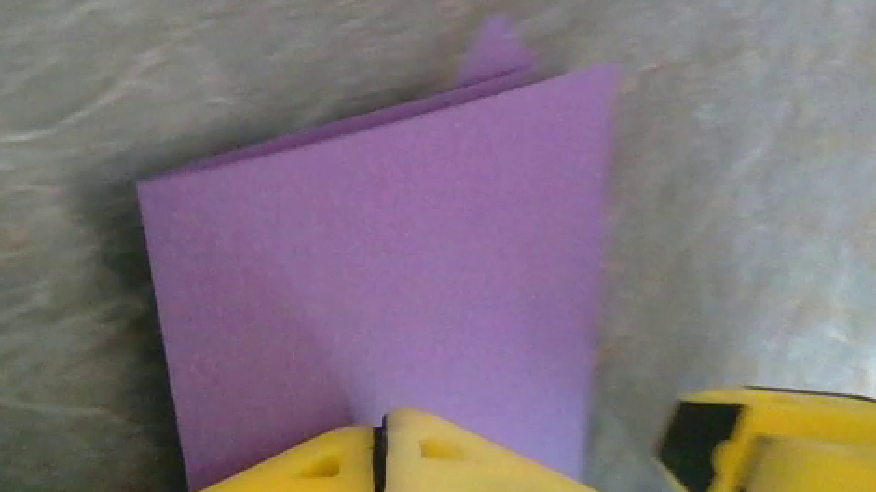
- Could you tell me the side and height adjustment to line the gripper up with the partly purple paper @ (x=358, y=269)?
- 0.5 cm left; 2.1 cm up
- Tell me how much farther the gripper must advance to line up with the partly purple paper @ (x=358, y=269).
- 1.1 cm
